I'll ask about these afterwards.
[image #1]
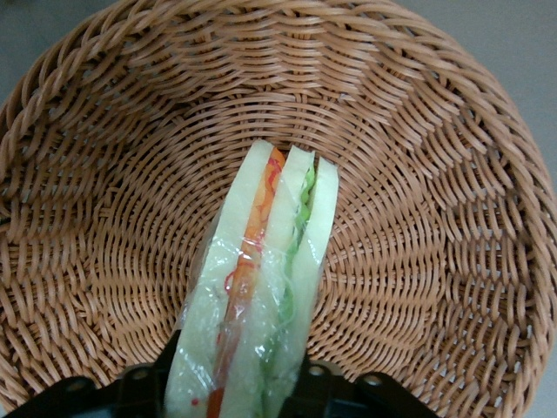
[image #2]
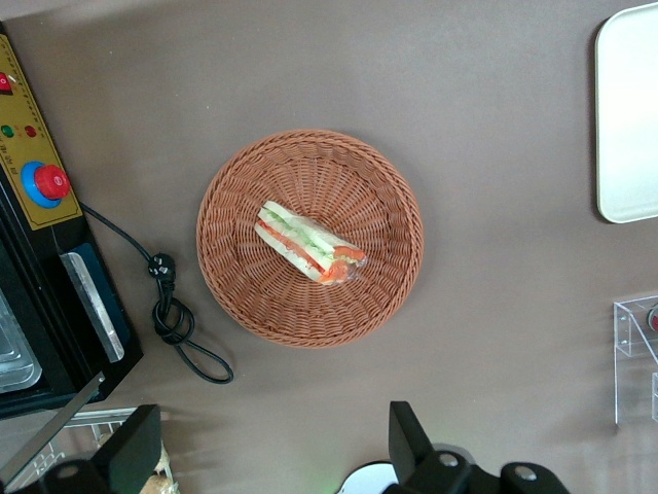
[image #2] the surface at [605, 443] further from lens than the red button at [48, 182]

Yes.

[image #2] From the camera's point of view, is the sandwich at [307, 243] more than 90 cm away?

No.

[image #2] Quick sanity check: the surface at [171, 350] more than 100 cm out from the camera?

No.

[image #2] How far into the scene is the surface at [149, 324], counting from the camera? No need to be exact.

61 cm.

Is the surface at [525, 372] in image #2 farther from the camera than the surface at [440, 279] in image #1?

Yes.

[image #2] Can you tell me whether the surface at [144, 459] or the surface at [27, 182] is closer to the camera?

The surface at [144, 459].

